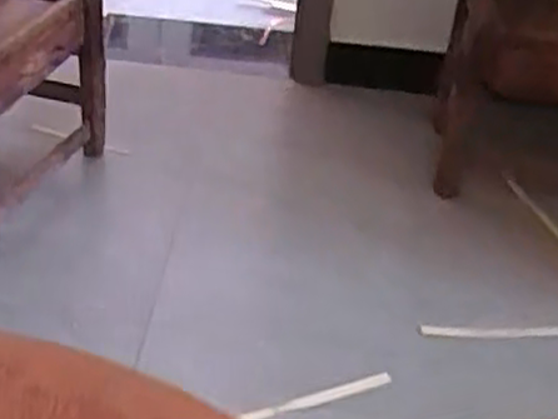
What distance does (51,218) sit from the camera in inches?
59.56

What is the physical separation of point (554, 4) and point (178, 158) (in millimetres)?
704

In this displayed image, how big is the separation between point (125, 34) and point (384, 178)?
93.6cm

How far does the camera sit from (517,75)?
1.444 metres

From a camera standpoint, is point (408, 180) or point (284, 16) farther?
point (284, 16)

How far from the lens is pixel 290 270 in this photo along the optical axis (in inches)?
59.05

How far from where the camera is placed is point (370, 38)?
180.7cm

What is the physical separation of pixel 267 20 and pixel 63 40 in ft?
3.258

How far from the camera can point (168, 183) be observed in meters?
1.511

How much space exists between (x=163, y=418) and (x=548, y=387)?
3.399ft

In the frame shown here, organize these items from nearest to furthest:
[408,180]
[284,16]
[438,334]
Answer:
[438,334] → [408,180] → [284,16]

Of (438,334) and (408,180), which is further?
(408,180)

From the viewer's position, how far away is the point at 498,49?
4.706 feet

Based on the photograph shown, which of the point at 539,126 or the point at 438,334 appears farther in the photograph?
the point at 539,126

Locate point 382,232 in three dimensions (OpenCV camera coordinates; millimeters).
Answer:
(175, 36, 1523)

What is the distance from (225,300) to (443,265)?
0.363 meters

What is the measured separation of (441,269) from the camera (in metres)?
1.456

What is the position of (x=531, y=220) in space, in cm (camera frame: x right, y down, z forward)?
(42.1, 1.6, 151.3)

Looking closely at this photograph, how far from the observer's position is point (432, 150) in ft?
5.285

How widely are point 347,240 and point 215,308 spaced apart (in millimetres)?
252

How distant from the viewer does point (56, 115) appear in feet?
5.230

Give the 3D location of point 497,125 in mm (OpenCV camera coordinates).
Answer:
(363, -141, 1482)

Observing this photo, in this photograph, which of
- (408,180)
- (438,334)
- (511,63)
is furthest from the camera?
(408,180)
